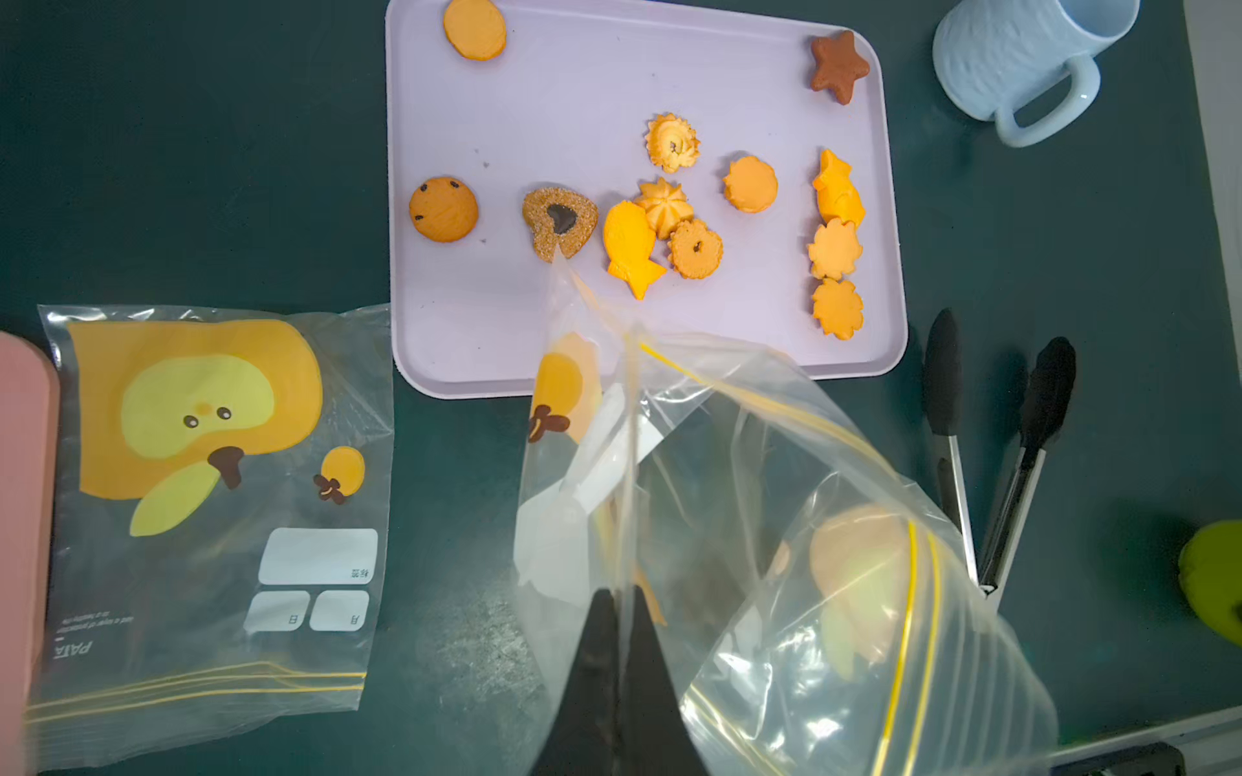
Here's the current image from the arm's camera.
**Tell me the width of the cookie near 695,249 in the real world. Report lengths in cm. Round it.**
4

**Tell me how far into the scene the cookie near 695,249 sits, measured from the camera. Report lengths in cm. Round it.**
32

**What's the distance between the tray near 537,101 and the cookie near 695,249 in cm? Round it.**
15

